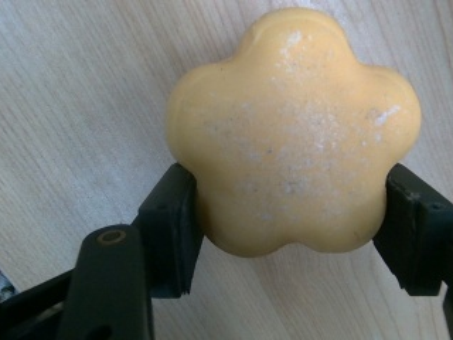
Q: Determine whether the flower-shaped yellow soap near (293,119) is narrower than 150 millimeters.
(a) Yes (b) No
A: a
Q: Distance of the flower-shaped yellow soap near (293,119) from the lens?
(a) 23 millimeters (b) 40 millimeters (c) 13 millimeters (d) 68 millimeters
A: d
